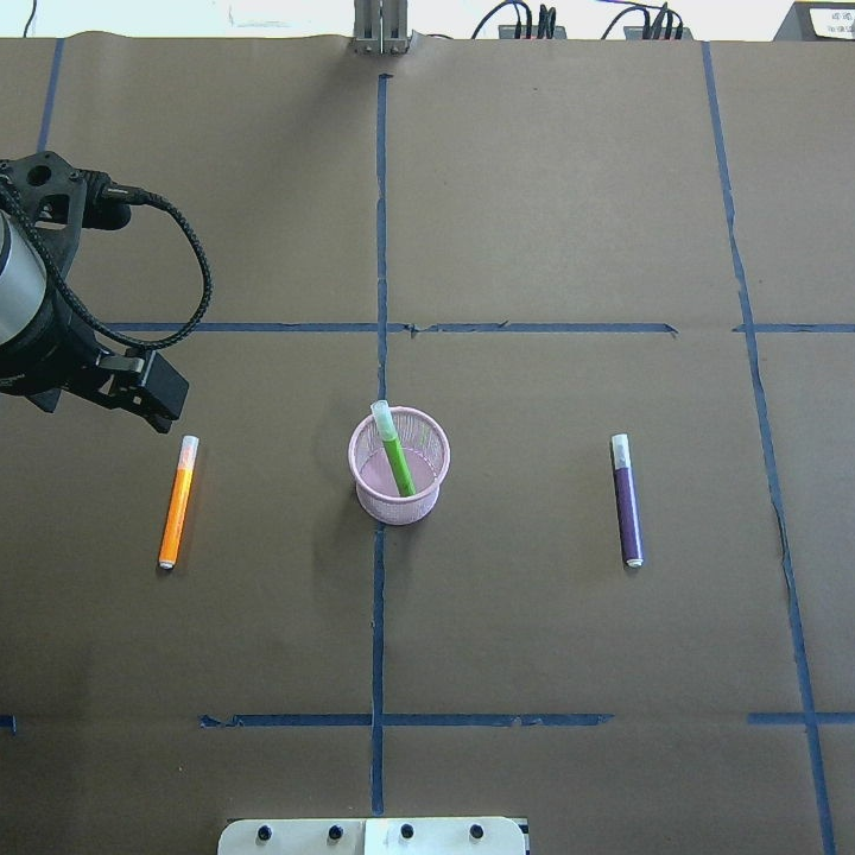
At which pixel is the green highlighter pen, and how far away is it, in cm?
(381, 413), 75.4 cm
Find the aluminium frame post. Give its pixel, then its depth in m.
(380, 26), 0.992 m
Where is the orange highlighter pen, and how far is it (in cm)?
(188, 453), 84.1 cm
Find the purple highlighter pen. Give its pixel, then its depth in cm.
(628, 508), 81.6 cm
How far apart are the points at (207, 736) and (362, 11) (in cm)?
80.8
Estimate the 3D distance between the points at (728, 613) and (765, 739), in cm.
11.4
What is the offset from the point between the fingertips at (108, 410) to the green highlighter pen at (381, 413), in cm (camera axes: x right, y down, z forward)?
20.1, 0.1, 13.5
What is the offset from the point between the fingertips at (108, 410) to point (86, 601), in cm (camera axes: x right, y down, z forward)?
-8.2, 17.9, 17.2
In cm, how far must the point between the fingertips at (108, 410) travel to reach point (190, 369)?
26.4
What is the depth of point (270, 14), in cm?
117.7
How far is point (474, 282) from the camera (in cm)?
92.5
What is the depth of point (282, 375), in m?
0.88
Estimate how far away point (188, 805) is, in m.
0.73
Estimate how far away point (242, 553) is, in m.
0.81
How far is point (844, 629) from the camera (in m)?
0.79
